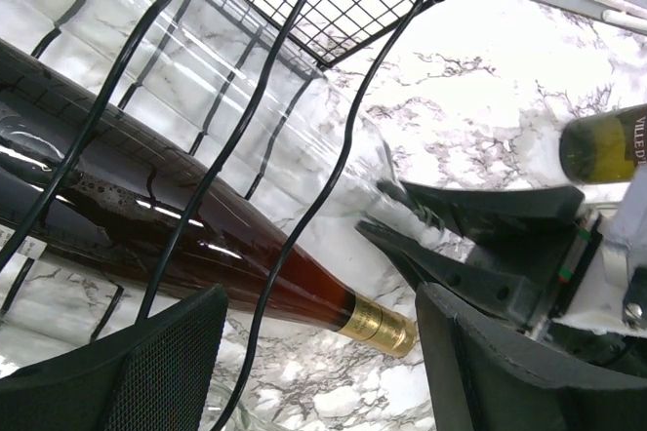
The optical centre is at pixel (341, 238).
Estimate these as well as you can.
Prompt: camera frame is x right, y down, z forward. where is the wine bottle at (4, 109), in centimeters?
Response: -11.6, -4.5, 14.4

